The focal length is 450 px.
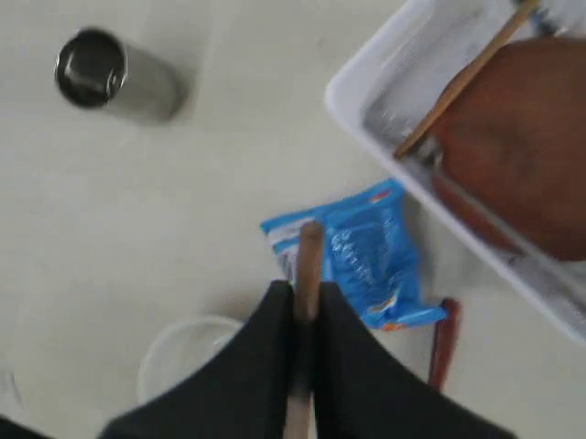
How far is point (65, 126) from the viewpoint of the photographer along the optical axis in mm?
445

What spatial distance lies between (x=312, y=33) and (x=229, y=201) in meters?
0.16

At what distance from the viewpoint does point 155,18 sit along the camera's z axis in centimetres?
42.0

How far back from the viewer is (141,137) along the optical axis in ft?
1.38

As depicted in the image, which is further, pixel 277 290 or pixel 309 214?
pixel 309 214

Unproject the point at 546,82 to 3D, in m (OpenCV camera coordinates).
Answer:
(0.160, -0.075, 0.287)

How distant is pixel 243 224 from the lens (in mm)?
391

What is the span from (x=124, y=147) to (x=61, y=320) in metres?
0.18

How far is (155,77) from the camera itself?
1.212 feet

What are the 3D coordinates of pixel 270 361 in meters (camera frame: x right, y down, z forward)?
(-0.004, 0.027, 0.077)

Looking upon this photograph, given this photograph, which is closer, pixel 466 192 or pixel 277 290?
pixel 277 290

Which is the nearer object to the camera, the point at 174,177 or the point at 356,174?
the point at 356,174

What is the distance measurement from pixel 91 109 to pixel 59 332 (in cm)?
23.6

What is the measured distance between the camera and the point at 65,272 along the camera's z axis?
0.44 metres

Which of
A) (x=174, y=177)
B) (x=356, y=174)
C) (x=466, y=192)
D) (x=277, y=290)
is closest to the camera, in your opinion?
(x=277, y=290)

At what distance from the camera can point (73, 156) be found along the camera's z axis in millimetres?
441

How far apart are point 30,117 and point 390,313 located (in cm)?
39.8

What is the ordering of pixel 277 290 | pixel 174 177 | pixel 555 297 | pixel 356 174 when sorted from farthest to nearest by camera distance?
pixel 174 177
pixel 356 174
pixel 555 297
pixel 277 290

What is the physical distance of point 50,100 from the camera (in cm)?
45.0

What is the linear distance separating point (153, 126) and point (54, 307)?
8.07 inches

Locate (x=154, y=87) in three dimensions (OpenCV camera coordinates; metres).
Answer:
(-0.113, -0.094, 0.371)

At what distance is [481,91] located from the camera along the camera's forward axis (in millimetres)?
308

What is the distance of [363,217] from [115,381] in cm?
29.1
